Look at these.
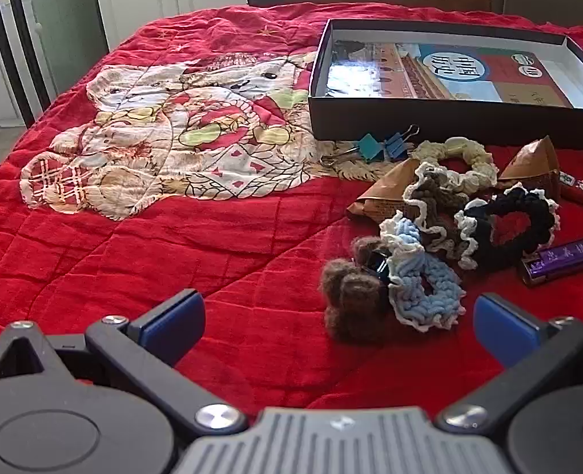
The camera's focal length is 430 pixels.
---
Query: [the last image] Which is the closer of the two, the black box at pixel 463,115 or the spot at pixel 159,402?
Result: That would be the spot at pixel 159,402.
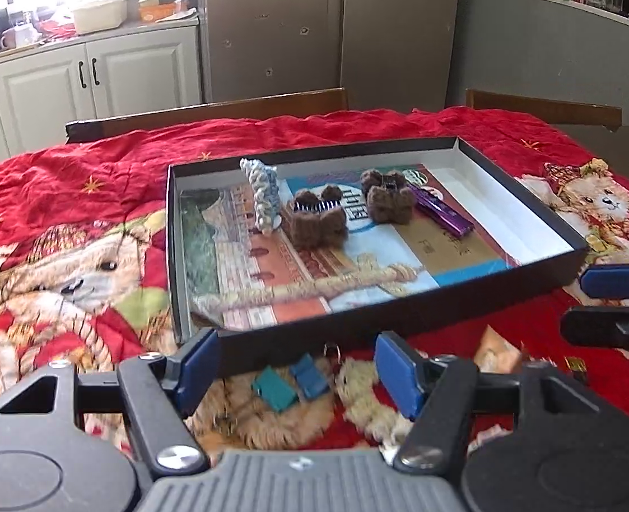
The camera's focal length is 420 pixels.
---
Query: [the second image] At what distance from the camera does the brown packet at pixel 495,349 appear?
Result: About 21.9 cm from the camera.
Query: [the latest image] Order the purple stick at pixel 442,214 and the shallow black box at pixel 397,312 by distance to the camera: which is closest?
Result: The nearer one is the shallow black box.
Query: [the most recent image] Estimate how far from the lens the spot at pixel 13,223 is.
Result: Close to 34.5 cm.
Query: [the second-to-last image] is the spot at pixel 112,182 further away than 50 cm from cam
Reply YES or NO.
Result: NO
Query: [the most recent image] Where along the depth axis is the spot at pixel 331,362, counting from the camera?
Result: 24.8 cm.
